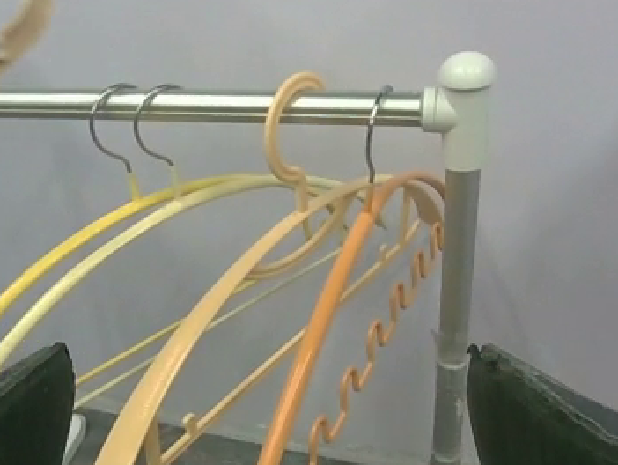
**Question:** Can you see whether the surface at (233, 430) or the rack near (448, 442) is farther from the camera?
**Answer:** The surface at (233, 430)

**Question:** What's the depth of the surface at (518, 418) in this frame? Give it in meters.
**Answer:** 0.118 meters

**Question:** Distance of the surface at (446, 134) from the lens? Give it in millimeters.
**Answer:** 394 millimeters

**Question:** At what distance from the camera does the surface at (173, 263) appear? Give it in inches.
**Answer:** 31.4 inches

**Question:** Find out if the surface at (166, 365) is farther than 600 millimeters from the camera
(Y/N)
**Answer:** N

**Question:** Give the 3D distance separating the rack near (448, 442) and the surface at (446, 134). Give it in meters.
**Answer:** 0.256 meters

